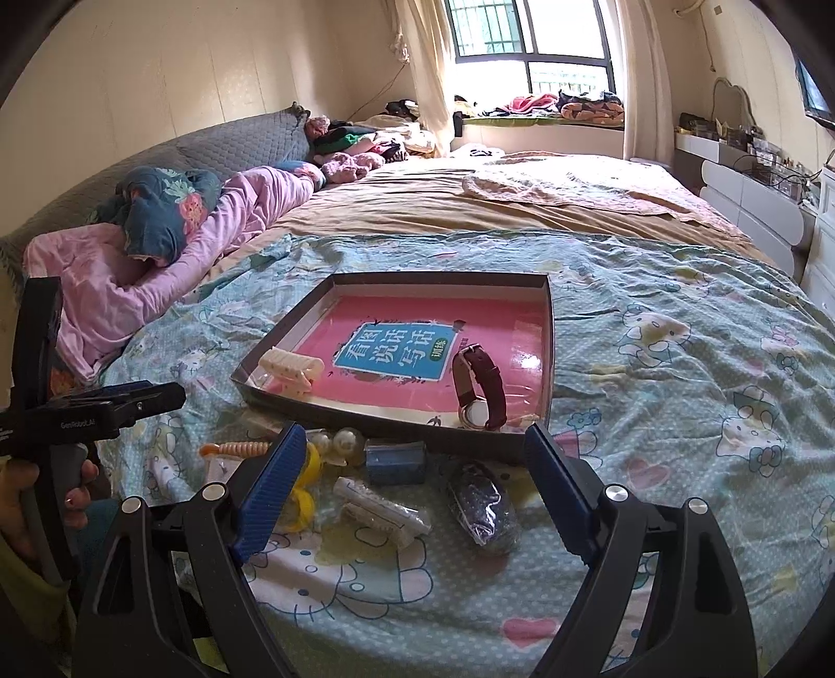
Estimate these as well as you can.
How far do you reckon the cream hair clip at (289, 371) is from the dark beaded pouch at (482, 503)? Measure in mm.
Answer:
approximately 212 mm
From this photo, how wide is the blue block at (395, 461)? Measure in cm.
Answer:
approximately 4.2 cm
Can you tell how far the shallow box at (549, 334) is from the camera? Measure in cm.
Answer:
approximately 28.1 cm
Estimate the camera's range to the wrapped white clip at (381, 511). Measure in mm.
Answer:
approximately 183 mm
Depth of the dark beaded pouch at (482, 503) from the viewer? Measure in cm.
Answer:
approximately 17.4 cm
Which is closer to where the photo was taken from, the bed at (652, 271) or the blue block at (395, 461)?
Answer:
the blue block
